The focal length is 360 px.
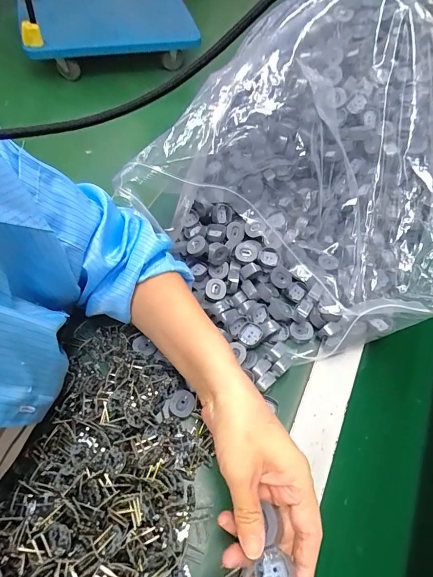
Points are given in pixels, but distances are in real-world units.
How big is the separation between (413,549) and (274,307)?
66.8 centimetres

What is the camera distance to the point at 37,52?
175.9 cm

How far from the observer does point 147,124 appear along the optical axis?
1330 mm

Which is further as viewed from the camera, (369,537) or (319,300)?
(319,300)

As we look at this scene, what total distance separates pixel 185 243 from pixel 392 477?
359 mm

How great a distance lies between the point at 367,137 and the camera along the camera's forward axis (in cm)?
48.3

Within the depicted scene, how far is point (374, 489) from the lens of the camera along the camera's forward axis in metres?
0.375

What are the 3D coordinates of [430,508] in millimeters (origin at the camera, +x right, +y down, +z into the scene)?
(457, 468, 769)

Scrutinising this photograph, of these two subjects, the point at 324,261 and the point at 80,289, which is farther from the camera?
the point at 324,261

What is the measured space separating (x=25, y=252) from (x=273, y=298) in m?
0.273

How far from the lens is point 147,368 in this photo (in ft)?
1.306

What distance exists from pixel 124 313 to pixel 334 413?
9.99 inches

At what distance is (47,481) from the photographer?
0.329 meters

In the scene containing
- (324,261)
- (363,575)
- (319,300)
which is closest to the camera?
(363,575)

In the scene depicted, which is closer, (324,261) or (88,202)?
(88,202)

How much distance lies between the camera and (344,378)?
16.52 inches

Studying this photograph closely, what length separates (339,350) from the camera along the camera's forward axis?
428 millimetres

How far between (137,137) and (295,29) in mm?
1016

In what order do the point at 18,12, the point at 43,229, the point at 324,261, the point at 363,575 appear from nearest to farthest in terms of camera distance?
the point at 43,229 → the point at 363,575 → the point at 324,261 → the point at 18,12

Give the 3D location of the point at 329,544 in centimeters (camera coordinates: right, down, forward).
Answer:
(10.9, 24.7, 34.8)

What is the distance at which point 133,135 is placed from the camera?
1385mm

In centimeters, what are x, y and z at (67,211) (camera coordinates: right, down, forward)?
(-12.9, -6.7, 31.2)

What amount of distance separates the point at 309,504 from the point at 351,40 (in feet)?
1.880
